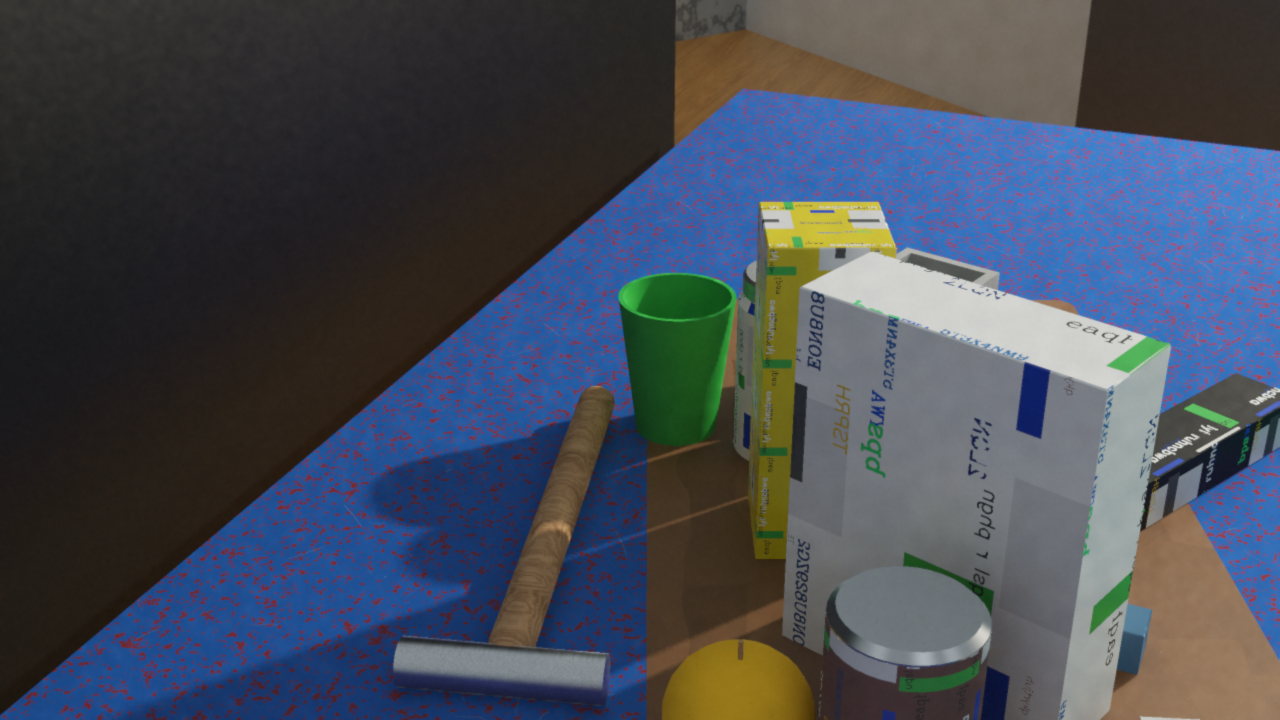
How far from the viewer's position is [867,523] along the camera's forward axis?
0.799 metres

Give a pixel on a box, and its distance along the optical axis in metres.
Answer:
(1210, 442), 0.993 metres

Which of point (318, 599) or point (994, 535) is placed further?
point (318, 599)

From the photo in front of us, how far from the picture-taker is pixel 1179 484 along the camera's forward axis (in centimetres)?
97.8

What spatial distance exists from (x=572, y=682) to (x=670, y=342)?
28.1cm

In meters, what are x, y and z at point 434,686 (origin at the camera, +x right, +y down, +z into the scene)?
(-0.107, 0.170, 0.817)

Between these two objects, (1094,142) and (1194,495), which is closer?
(1194,495)

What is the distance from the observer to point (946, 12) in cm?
429.4

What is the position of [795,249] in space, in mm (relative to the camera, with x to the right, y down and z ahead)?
(84, -60, 848)

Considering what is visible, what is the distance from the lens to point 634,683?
2.736 feet

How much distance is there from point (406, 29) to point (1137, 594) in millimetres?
706

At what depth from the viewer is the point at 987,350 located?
2.340 feet

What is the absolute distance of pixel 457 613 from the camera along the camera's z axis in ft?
2.920

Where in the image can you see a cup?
(676, 353)

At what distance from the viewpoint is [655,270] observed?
1329 mm

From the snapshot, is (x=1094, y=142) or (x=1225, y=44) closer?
(x=1094, y=142)

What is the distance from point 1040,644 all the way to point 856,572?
106mm

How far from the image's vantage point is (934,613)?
27.71 inches

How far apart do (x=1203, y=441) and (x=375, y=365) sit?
649 mm
